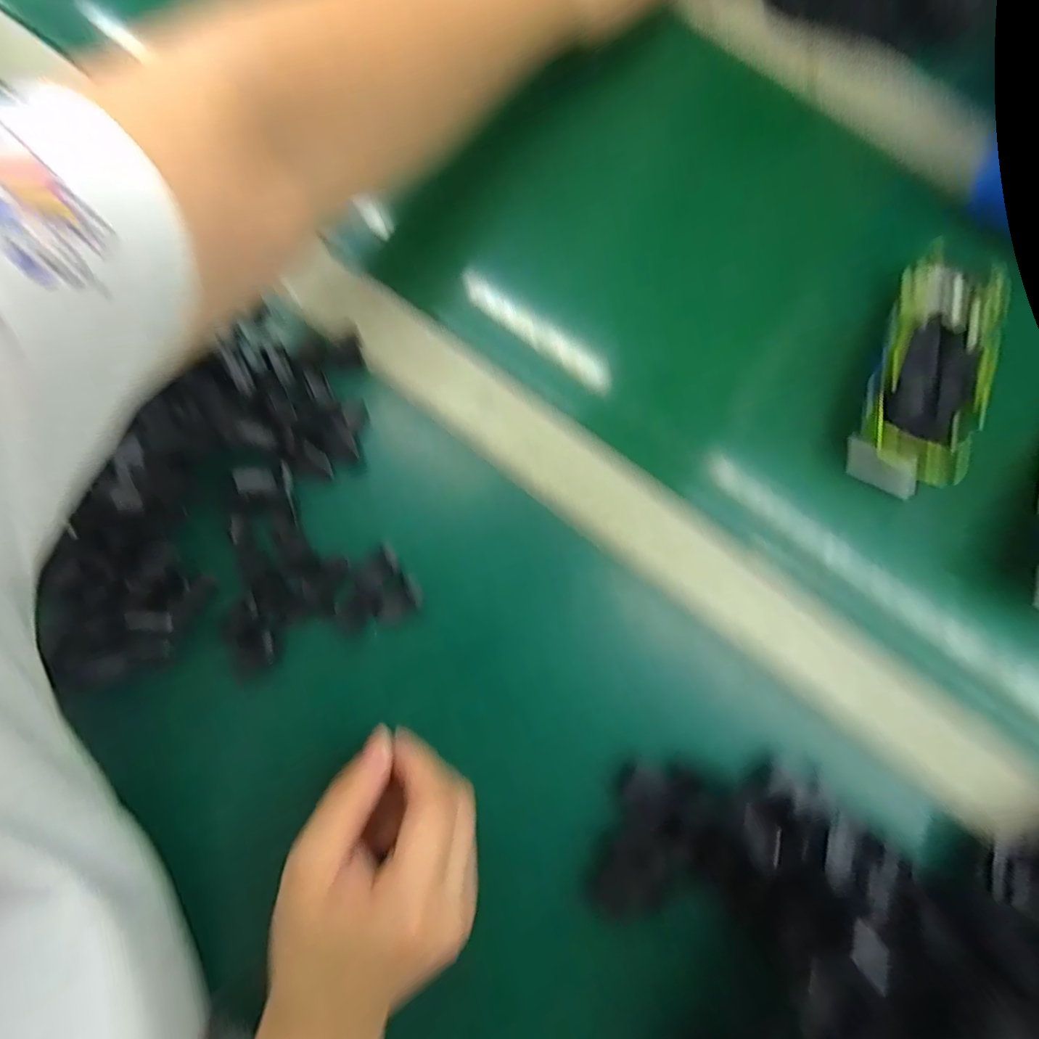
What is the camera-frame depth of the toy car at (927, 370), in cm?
30.0
